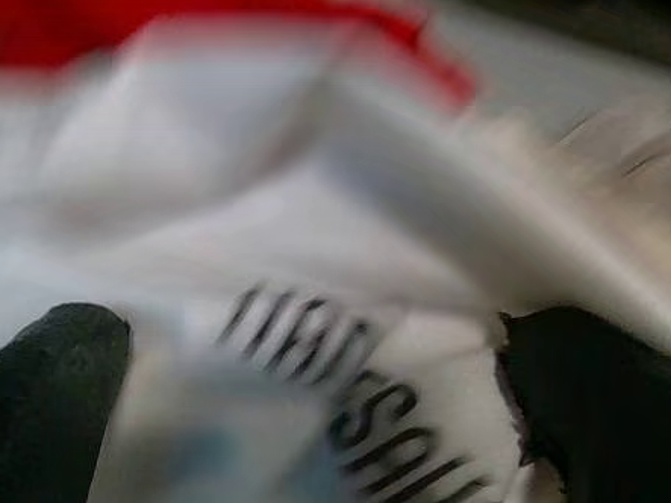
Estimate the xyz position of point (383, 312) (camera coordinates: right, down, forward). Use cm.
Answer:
(0.8, 1.0, 10.1)

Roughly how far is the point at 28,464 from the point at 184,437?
3.3cm

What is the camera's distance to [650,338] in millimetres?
98

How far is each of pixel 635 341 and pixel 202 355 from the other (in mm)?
64

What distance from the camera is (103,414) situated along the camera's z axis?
8.1 cm

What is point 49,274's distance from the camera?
10.0 cm

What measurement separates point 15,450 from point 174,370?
37 millimetres

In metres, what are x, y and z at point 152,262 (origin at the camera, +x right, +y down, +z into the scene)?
(-0.032, 0.002, 0.103)

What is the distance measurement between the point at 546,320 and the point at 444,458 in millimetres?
24

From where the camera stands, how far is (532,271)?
0.320 feet

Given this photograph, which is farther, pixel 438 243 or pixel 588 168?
pixel 588 168

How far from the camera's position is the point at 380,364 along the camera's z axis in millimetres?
98

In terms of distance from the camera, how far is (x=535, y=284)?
9.8cm

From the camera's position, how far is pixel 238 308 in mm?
101

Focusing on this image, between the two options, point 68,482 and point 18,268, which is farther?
point 18,268

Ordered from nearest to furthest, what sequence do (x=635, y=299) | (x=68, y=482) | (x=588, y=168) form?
1. (x=68, y=482)
2. (x=635, y=299)
3. (x=588, y=168)

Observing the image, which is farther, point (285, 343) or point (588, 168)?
point (588, 168)

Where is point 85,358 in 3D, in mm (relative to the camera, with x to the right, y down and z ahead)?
(-34, 15, 80)

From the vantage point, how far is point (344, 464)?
3.59 inches

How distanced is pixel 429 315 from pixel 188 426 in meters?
0.043

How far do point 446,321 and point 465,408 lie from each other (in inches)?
0.57

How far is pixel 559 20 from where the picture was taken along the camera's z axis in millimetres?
980

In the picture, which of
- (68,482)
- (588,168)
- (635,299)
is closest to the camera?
(68,482)
